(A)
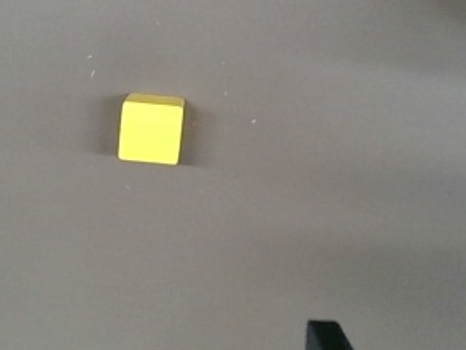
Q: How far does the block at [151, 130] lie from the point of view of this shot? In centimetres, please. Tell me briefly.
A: Its depth is about 51.8 centimetres.
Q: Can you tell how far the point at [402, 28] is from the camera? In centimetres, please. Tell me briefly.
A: Roughly 55.5 centimetres.
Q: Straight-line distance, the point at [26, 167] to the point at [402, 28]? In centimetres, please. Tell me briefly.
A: 35.9 centimetres or so.
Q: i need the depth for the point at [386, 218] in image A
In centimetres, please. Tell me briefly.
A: Around 60.4 centimetres.
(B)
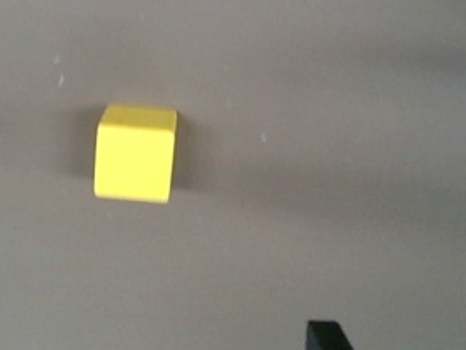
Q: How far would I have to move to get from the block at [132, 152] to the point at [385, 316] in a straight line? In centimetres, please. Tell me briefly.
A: Approximately 25.1 centimetres.
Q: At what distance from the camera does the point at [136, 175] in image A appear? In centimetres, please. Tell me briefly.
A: It's about 58.1 centimetres away.
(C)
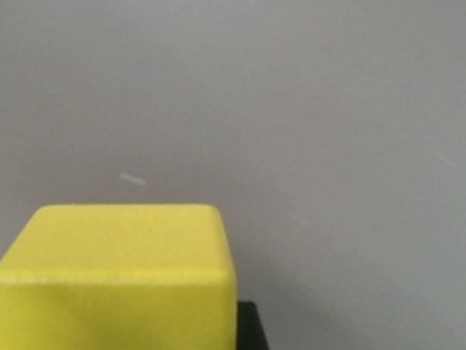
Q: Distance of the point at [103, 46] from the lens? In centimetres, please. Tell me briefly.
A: 38.2 centimetres or so.
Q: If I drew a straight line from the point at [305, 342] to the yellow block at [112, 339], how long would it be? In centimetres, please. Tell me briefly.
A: Roughly 31.0 centimetres.
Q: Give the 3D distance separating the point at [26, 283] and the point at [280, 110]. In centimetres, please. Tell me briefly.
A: Approximately 28.3 centimetres.
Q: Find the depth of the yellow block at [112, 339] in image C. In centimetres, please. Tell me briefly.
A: 13.6 centimetres, roughly.
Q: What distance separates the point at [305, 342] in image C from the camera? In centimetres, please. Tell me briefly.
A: 42.8 centimetres.
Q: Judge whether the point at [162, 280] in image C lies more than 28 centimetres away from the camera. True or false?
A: False
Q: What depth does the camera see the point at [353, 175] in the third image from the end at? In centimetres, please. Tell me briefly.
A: The depth is 59.1 centimetres.
